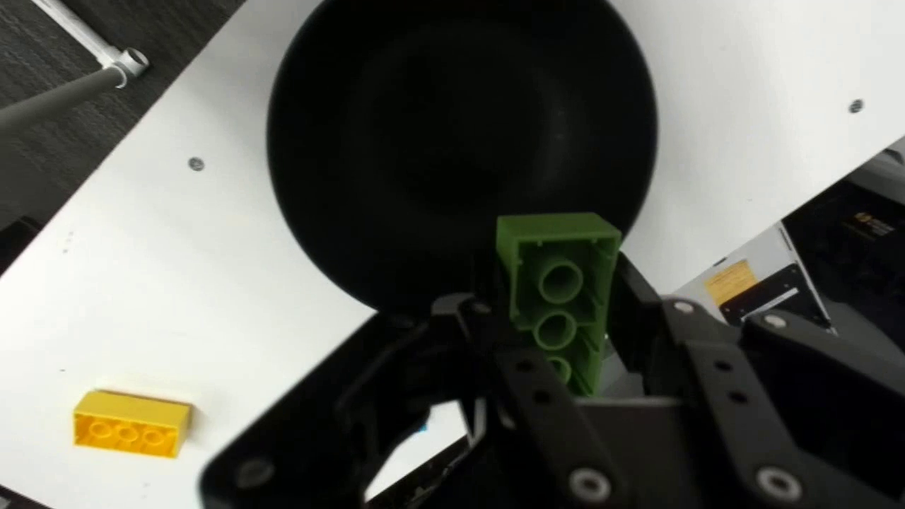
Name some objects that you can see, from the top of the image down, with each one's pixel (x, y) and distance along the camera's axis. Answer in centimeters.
1. black bowl: [400, 132], 27.8 cm
2. yellow toy brick: [103, 420], 33.5 cm

